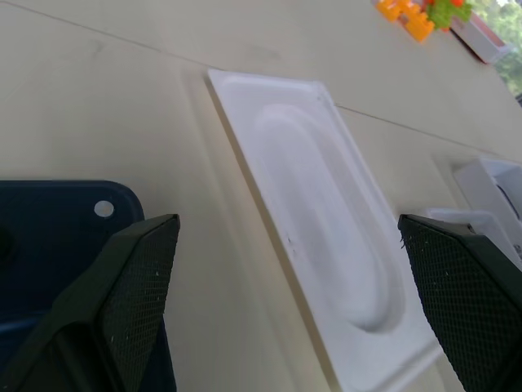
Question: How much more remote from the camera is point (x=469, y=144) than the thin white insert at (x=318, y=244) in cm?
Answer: 18.3 centimeters farther.

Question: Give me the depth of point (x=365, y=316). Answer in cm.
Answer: The depth is 14.8 centimeters.

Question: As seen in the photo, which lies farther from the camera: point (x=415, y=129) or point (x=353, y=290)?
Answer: I think point (x=415, y=129).

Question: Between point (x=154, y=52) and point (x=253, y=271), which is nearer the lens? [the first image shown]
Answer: Point (x=253, y=271) is nearer the lens.

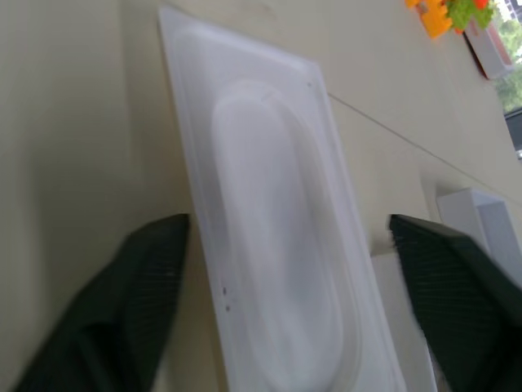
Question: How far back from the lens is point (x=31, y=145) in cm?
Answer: 8.1 centimeters or so.

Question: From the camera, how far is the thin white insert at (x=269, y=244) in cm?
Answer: Looks like 12.1 centimeters.

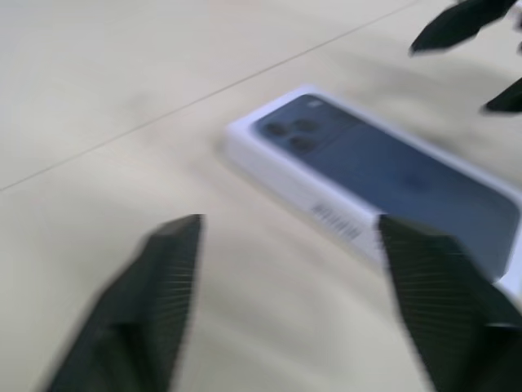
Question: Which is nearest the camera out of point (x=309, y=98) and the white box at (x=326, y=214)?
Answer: The white box at (x=326, y=214), it seems.

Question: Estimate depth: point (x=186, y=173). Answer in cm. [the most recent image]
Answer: Looks like 20.0 centimeters.

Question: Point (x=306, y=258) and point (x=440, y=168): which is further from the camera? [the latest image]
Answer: Point (x=440, y=168), I'd say.

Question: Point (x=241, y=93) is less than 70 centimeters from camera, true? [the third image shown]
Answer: Yes.

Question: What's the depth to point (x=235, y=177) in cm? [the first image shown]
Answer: Point (x=235, y=177) sits about 15.0 centimeters away.

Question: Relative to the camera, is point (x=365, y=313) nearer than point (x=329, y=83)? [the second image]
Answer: Yes.

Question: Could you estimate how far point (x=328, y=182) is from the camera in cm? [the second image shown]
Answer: That's 15.7 centimeters.

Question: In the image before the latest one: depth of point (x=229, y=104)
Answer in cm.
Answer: I'd estimate 12.8 centimeters.

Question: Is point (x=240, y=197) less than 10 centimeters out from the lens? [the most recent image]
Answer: No.

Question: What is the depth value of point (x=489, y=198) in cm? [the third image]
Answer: Its depth is about 18.6 centimeters.

